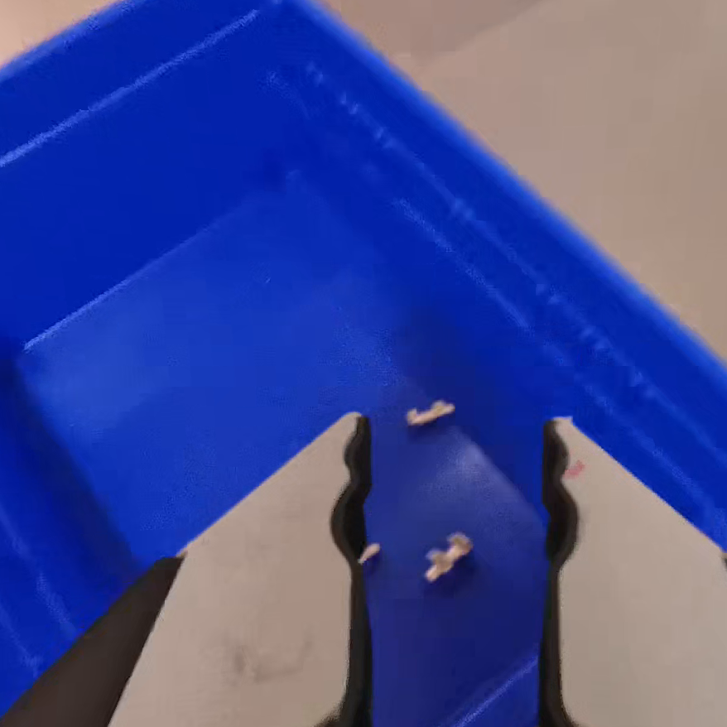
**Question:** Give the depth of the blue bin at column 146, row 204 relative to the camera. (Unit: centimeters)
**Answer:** 34.7 centimeters

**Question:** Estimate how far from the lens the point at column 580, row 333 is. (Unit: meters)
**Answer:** 0.227 meters

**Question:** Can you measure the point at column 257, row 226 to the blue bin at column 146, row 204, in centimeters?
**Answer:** 5.2 centimeters

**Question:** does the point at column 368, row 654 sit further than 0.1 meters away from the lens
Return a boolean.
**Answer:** false

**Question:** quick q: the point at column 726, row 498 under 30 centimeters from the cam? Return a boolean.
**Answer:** true

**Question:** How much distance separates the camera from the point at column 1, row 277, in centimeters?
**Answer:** 33.0 centimeters

